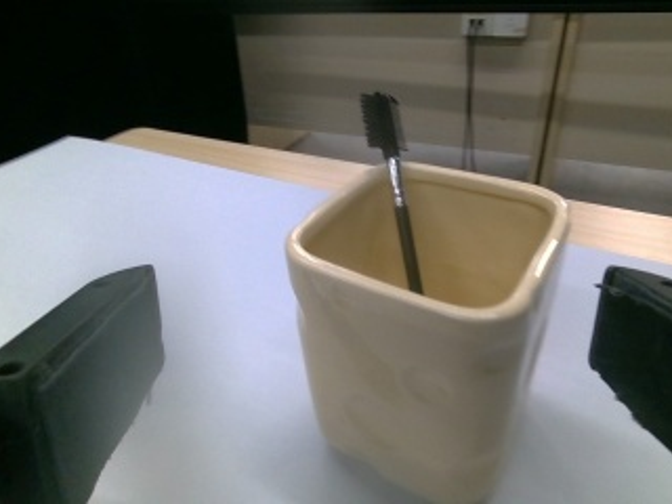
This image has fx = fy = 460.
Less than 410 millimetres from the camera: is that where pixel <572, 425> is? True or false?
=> true
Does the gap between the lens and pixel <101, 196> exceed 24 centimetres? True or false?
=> true
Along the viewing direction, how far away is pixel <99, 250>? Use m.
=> Along the camera's viewing axis, pixel <99, 250> is 0.364 metres out.
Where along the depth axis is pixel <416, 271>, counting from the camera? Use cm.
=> In this image, the depth of pixel <416, 271> is roughly 19.1 centimetres.
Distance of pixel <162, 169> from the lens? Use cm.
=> Looking through the camera, pixel <162, 169> is about 48.7 centimetres away.
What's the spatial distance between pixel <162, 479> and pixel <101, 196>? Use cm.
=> A string stretched from pixel <162, 479> to pixel <101, 196> would measure 32.7 centimetres.
